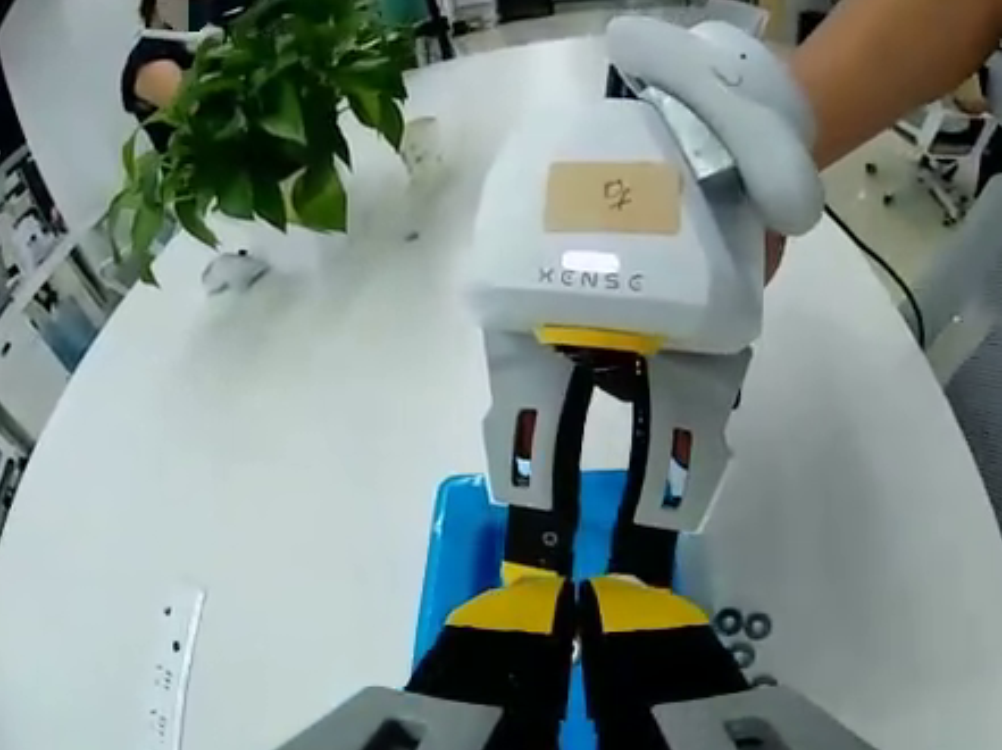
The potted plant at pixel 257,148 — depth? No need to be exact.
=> 35cm
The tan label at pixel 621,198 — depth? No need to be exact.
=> 8cm
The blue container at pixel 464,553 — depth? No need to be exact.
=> 25cm
